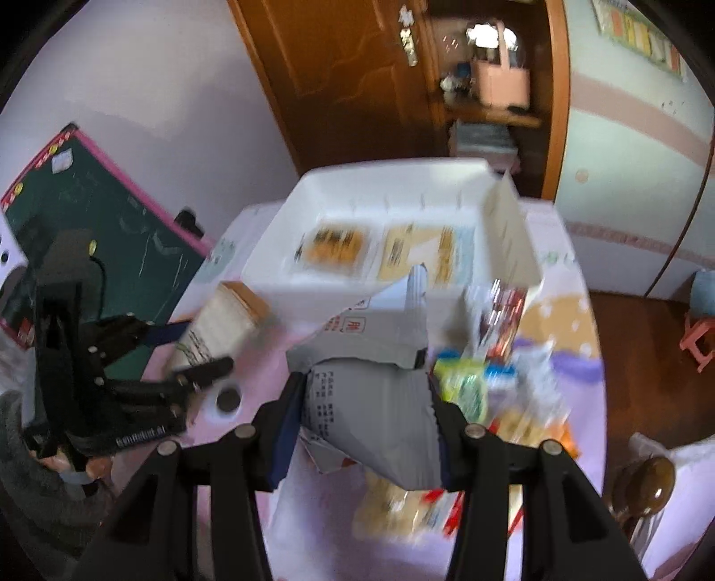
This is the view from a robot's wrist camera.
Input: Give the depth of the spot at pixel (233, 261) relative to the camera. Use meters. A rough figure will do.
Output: Roughly 0.46 m.
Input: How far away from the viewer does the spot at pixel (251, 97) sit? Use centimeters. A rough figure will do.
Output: Roughly 101 cm.
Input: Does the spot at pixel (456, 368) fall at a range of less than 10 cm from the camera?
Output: No.
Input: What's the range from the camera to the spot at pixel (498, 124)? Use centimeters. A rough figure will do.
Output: Roughly 92 cm.
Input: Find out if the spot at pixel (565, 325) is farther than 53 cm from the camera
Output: No.
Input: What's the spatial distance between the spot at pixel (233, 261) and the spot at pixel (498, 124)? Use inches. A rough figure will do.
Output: Roughly 49 in.
